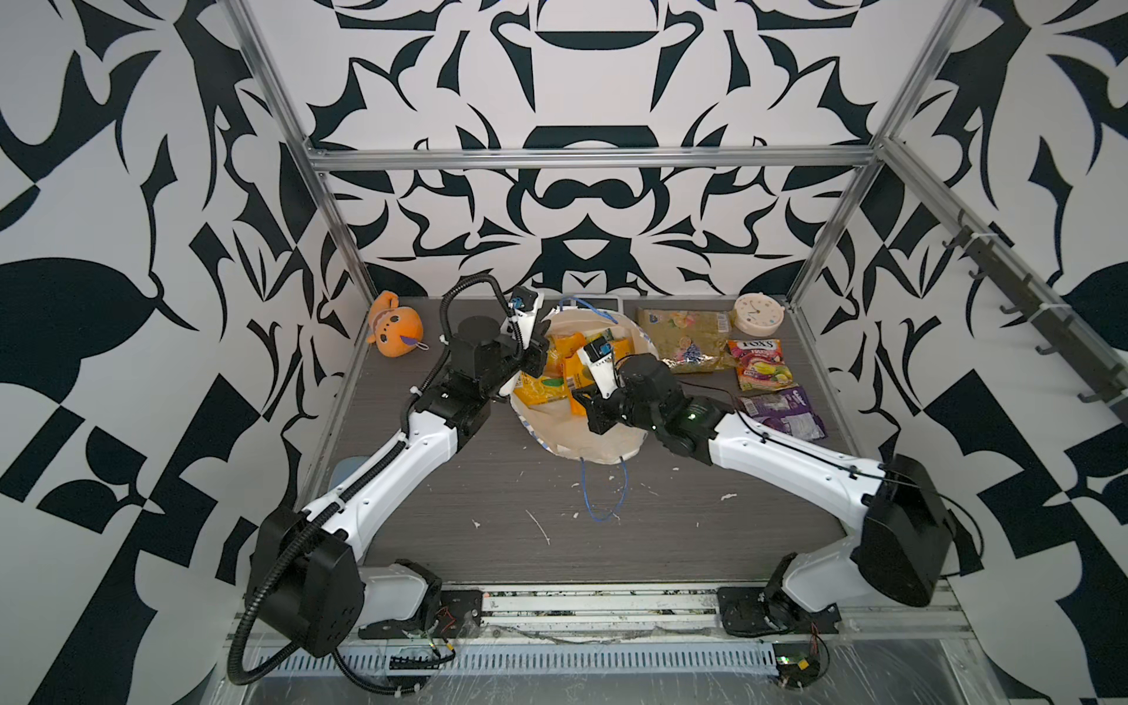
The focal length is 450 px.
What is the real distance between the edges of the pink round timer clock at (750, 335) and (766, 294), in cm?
13.6
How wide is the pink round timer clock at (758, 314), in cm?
12.5
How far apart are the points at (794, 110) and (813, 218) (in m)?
0.30
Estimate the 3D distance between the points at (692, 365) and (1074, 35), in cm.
74.5
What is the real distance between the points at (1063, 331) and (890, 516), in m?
0.39
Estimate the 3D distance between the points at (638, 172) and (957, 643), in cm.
103.7
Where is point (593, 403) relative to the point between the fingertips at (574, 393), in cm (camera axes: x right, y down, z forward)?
2.8, 0.4, -11.0
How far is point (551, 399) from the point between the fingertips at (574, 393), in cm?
20.9
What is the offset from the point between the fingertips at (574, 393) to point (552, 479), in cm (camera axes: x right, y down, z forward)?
-4.2, 18.8, 10.6
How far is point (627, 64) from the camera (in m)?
0.83
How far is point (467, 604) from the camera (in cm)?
75.8
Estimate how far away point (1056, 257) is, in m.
0.61
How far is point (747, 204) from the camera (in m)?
1.06
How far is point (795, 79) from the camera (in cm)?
85.3
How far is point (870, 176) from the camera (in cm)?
96.9
